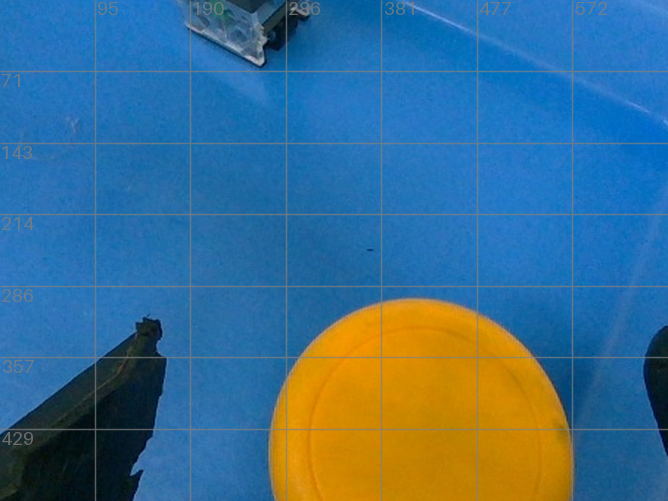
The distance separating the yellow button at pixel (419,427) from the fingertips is 3 cm.
